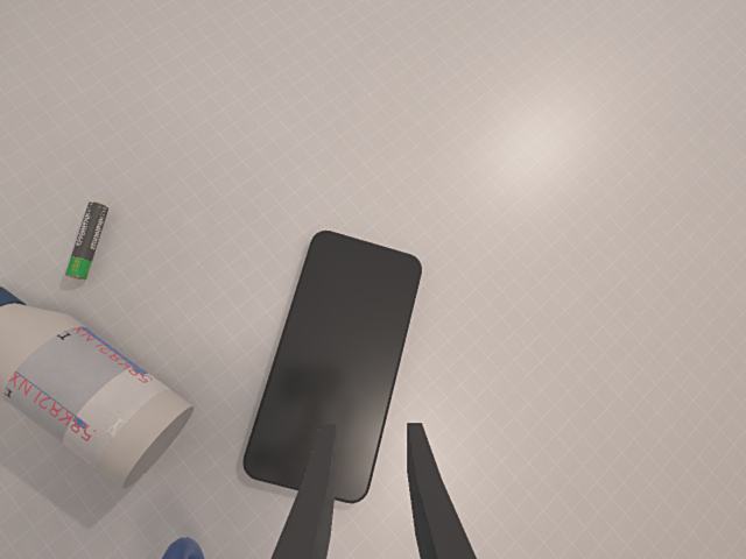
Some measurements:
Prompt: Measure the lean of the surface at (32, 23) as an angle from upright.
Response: 90 degrees

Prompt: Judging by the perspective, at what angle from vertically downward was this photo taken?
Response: 14 degrees

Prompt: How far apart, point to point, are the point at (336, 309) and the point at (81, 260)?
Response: 14.4 cm

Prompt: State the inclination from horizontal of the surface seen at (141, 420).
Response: 24 degrees

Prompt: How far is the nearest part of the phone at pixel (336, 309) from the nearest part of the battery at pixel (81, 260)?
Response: 11.4 cm

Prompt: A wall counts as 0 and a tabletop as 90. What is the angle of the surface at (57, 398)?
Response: 82 degrees

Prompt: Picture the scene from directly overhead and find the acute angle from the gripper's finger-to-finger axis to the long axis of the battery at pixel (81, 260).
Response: 80 degrees

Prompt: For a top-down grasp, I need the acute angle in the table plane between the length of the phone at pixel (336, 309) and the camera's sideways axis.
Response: 75 degrees

